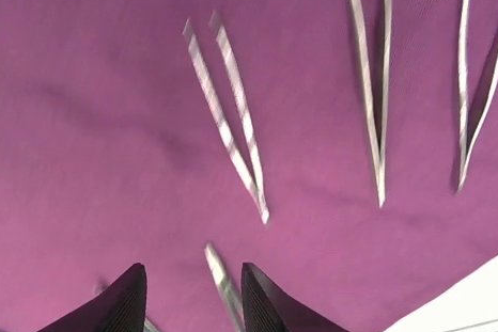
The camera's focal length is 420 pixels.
To reach the purple cloth seen at <43, 153>, the hand has to go left.
Only counting the approach direction, the purple cloth seen at <43, 153> is forward of the fingertip plane by 1.6 inches.
